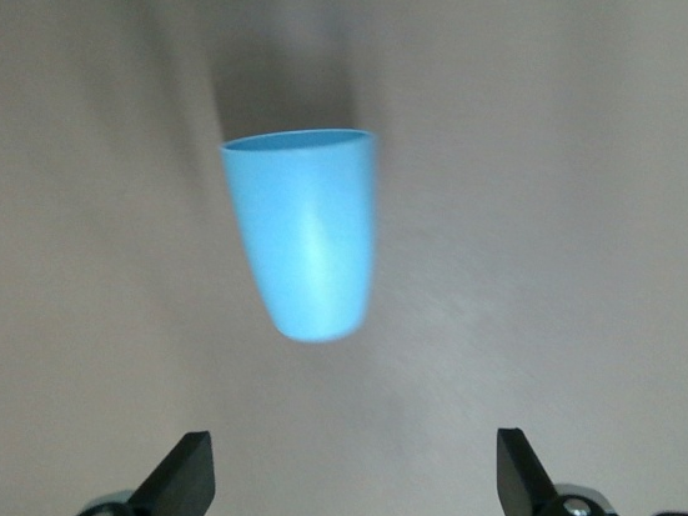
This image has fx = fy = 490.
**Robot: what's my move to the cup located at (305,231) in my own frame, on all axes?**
left by 1.0 inches / up by 2.6 inches / forward by 2.5 inches

